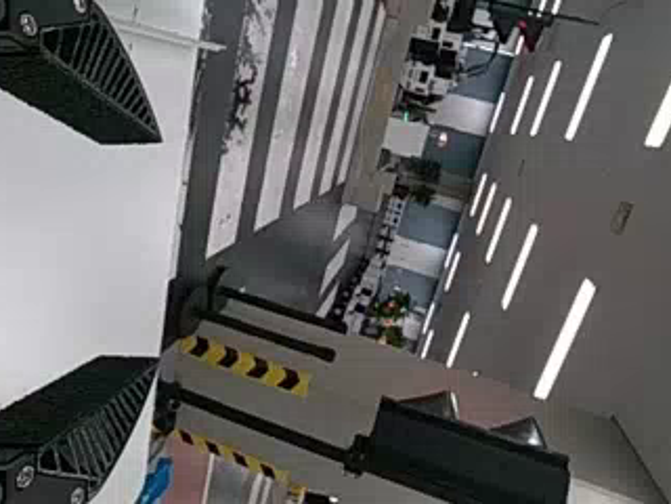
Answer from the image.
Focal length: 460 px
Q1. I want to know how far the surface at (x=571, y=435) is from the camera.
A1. 2711 mm from the camera.

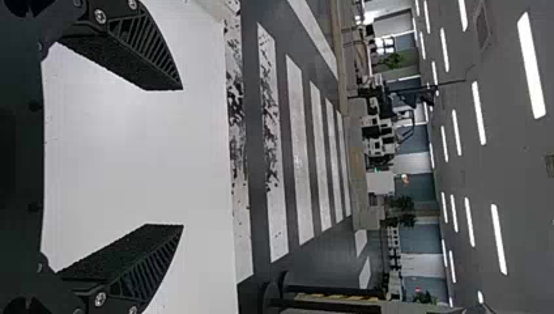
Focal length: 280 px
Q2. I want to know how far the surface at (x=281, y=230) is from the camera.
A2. 2762 mm from the camera.

